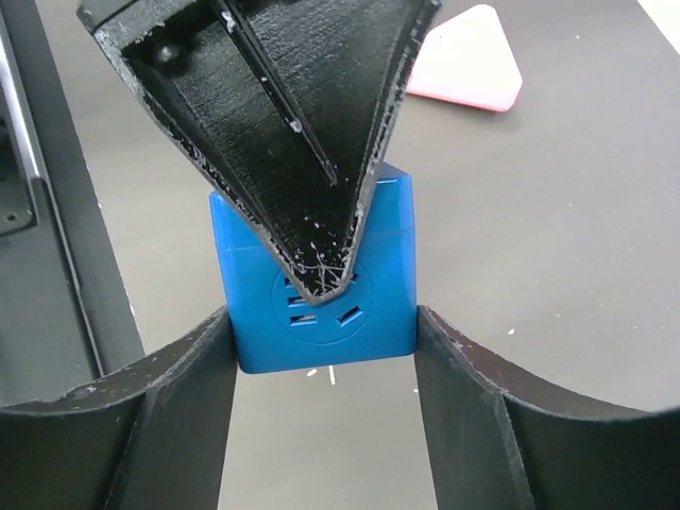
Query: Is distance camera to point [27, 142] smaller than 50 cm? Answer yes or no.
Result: yes
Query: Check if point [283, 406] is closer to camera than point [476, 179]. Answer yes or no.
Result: yes
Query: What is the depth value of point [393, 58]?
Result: Around 9.1 cm.
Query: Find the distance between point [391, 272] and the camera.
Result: I'd estimate 12.6 cm.
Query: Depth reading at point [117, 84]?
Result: Depth: 41.0 cm.
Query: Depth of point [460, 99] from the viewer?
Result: Depth: 43.0 cm.
